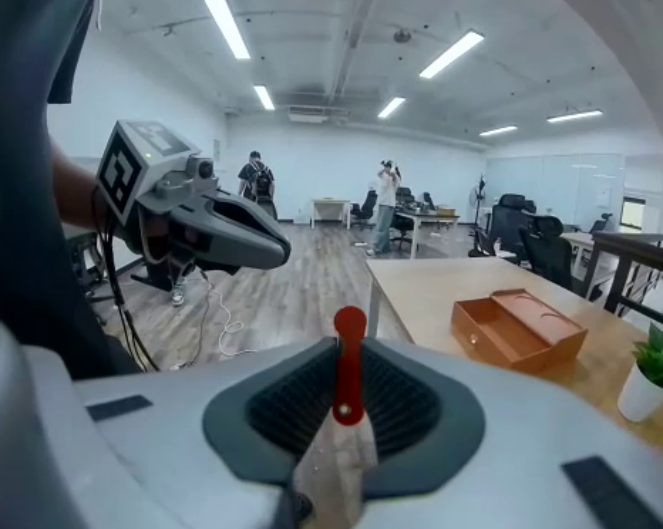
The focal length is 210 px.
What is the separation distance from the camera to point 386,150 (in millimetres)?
5032

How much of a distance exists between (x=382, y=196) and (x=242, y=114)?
175.77 inches

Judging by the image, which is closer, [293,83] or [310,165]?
[293,83]

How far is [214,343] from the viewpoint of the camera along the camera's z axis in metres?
1.493

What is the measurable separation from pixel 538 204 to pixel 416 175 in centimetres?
327.1

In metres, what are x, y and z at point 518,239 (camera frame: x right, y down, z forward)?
(2.163, -0.222, 1.972)

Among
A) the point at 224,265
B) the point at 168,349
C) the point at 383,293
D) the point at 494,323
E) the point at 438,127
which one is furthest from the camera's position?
the point at 438,127

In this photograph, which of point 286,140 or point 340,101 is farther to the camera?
point 286,140

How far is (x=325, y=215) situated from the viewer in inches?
214.30

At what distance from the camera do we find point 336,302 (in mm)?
2153

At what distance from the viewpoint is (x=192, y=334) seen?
1546 millimetres

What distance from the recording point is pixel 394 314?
626 millimetres

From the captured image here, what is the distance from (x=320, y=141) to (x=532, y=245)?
5.114 meters

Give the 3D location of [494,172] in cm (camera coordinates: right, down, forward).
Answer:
(470.0, -252.2, 482.6)

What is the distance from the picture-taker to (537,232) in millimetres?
1110

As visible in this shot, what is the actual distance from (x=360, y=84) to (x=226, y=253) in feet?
17.167

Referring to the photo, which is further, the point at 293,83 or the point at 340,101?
the point at 340,101

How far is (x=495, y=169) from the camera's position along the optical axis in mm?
4767

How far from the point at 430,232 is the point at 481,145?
3.429 m

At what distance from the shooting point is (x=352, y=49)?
2402mm

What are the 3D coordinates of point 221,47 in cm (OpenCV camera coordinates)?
(-187.0, -337.7, 220.8)

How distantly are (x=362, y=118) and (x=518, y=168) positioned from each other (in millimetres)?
4457

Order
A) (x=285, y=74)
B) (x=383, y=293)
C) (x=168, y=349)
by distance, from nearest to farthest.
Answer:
1. (x=383, y=293)
2. (x=168, y=349)
3. (x=285, y=74)
